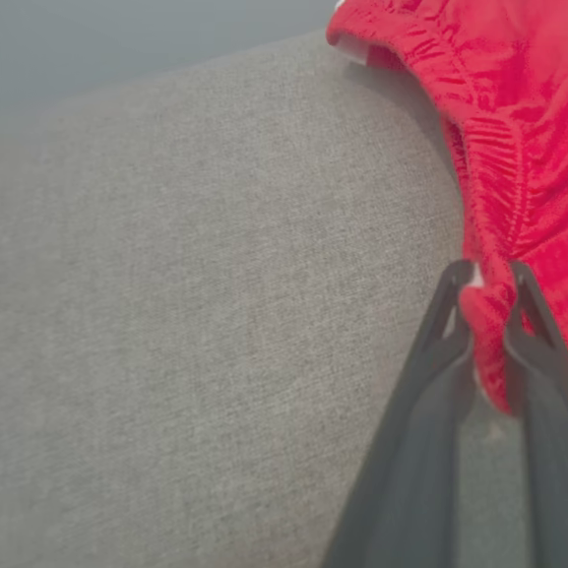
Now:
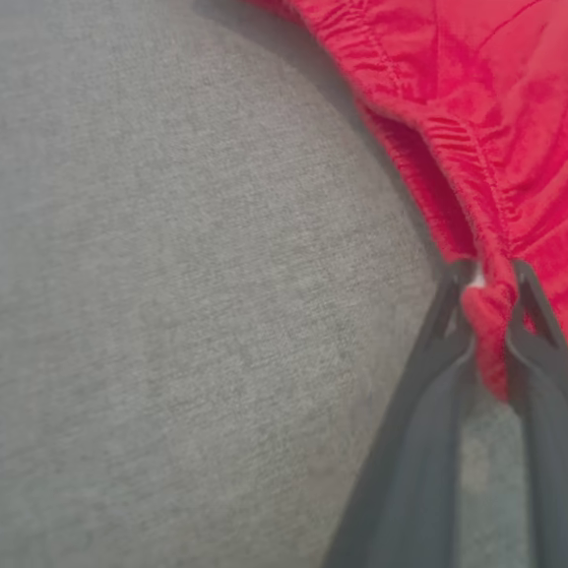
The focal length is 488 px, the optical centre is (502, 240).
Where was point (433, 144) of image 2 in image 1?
moved
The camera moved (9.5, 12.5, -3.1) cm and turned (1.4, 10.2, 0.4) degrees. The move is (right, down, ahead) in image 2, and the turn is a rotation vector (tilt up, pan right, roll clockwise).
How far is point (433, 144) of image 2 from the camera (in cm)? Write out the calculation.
Match in image 1: it moved, so can't triangulate
Depth by eye ≈ 14.2 cm
